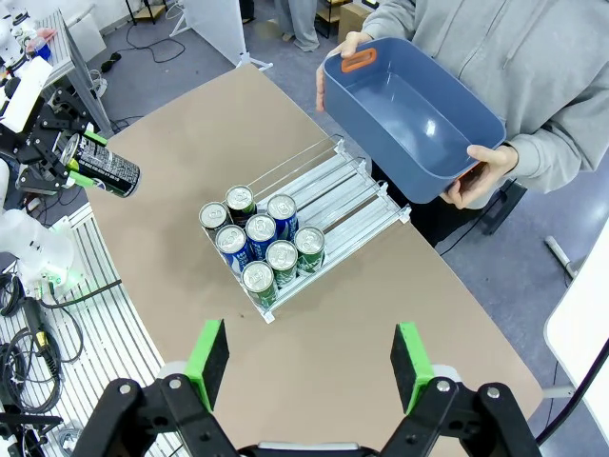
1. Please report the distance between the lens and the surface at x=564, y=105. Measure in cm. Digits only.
41.5
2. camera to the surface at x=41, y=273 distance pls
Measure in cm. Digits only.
72.6
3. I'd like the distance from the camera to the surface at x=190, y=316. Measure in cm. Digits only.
65.3
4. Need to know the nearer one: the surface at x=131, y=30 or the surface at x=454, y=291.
surface at x=454, y=291
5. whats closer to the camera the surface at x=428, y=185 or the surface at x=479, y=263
surface at x=428, y=185
